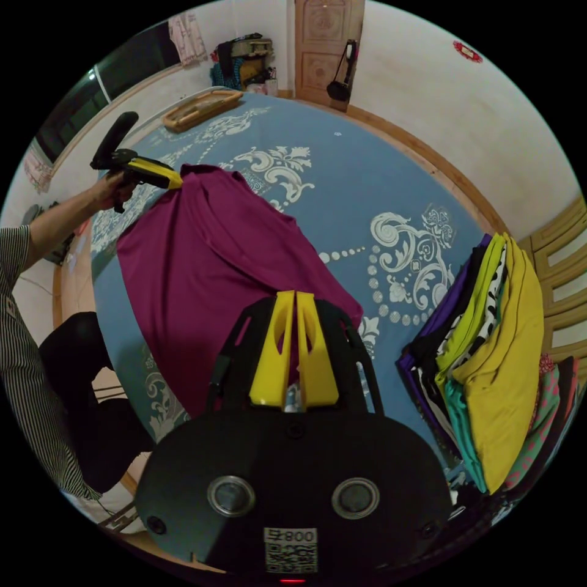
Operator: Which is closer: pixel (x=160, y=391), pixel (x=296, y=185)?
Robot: pixel (x=160, y=391)
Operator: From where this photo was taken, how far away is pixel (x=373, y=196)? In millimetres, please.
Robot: 385
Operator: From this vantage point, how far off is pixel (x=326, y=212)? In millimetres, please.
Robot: 374
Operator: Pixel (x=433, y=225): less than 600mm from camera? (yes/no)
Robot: Yes.
